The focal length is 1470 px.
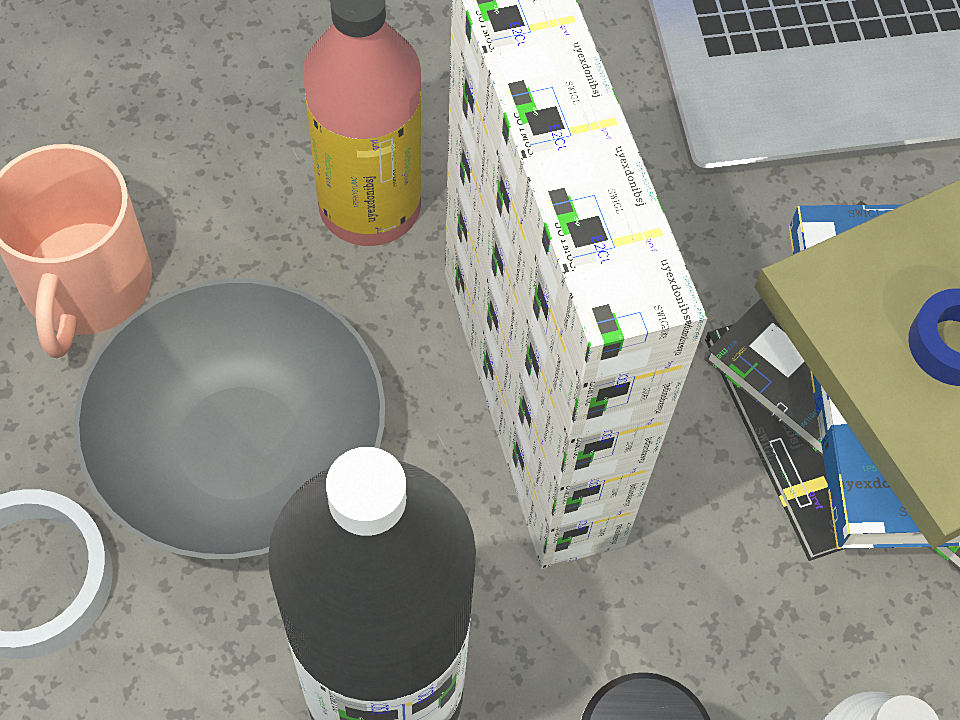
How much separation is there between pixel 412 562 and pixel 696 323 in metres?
0.157

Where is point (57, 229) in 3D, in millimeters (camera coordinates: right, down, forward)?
(-274, -85, 953)

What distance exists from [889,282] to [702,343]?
4.92 inches

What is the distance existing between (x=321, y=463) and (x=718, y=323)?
27.1 centimetres

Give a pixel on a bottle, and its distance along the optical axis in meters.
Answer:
(365, 125), 0.844 meters

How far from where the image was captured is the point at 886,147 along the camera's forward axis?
3.286 feet

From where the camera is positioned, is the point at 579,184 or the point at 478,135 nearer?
the point at 579,184

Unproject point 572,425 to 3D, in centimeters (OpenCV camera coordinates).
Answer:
(4.3, 3.0, 68.3)

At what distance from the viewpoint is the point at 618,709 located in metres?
0.707

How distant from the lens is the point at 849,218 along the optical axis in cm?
92.4

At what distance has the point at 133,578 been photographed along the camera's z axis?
855mm

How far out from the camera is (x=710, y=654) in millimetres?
846

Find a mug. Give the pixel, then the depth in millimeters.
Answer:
(64, 222), 950 millimeters

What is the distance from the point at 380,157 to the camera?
0.875 metres

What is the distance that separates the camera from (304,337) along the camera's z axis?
90.3 centimetres

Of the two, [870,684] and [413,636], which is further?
[870,684]

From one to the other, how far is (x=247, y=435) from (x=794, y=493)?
33.2 cm

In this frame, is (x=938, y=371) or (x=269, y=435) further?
(x=269, y=435)

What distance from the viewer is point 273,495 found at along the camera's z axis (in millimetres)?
876
